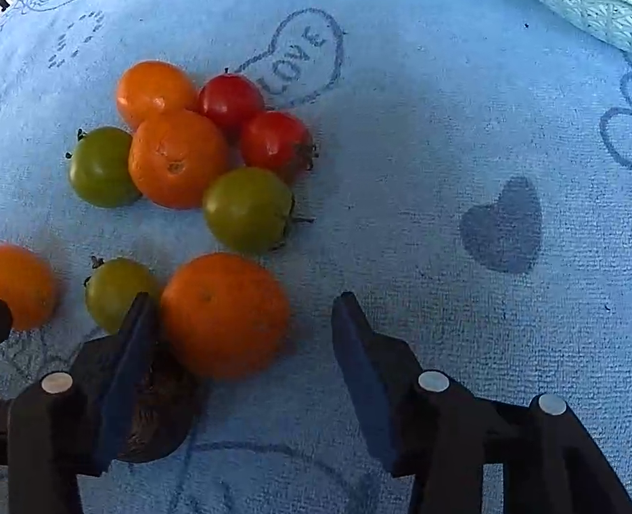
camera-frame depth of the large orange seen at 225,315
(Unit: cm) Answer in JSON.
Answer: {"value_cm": 11.2}
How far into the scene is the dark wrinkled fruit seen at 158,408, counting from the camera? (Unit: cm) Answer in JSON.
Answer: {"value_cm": 11.0}
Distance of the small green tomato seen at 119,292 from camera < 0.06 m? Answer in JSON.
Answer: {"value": false}
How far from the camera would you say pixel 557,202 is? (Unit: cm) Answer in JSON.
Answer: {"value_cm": 13.3}
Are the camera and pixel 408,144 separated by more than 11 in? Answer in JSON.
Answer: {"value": false}
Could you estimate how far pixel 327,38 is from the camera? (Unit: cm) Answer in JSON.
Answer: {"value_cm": 19.1}
